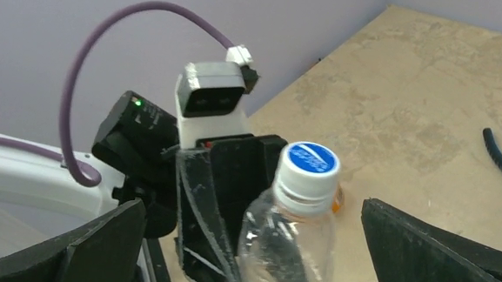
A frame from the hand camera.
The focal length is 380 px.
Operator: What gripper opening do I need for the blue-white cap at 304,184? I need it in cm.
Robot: 3.1 cm
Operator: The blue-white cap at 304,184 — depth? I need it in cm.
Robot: 18.1 cm
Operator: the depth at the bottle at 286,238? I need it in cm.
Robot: 19.6 cm
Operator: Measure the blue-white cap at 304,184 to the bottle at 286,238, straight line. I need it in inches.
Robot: 1.4 in
